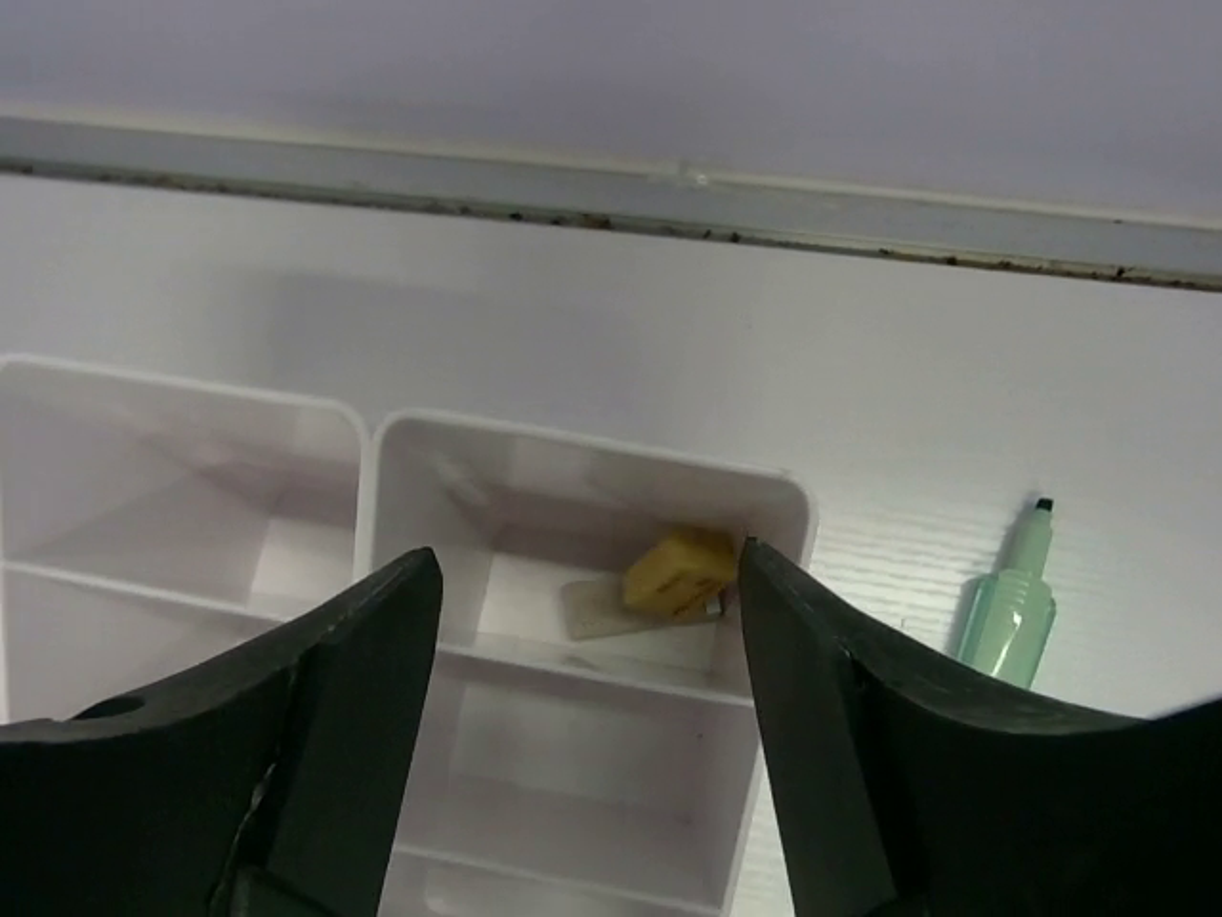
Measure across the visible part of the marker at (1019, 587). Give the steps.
Physical size ≈ 2.3 cm
Opposite edges: (988, 577), (1053, 598)
Size in pixels = √((1053 − 988)² + (598 − 577)²) = 68 px
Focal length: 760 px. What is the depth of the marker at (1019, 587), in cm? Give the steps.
Depth = focal length × physical size ÷ size in pixels = 760 × 2.3 ÷ 68 = 25.7 cm
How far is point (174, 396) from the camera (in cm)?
17.9
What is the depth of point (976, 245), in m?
0.321
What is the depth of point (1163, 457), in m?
0.283
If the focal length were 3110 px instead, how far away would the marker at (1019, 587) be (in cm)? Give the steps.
Depth = focal length × physical size ÷ size in pixels = 3110 × 2.3 ÷ 68 = 105.2 cm
